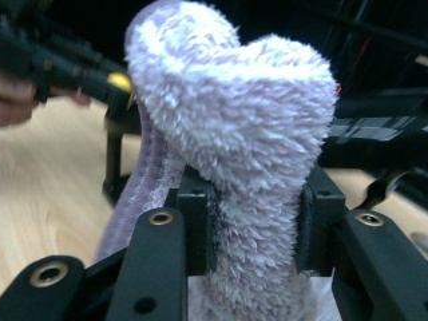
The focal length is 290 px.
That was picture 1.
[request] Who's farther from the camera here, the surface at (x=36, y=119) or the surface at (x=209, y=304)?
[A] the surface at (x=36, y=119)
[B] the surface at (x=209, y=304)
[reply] A
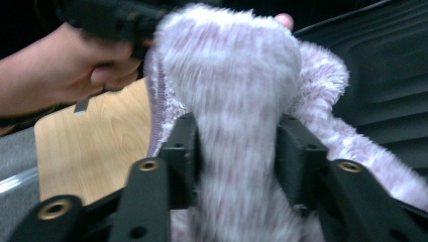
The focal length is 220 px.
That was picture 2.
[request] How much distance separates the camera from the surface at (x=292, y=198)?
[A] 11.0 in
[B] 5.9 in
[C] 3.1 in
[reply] C
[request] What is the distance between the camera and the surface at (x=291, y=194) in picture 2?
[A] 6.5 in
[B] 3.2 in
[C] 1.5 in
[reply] B
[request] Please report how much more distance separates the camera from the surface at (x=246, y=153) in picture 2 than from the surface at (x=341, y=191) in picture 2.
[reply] 1.0 in
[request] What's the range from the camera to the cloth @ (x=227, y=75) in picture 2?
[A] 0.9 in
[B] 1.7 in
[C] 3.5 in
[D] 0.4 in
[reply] C
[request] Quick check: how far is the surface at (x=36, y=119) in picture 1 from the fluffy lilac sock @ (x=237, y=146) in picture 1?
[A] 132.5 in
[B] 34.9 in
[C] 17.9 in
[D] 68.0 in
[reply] C
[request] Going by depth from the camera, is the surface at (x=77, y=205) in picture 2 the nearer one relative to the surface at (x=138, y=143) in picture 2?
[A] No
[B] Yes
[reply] B
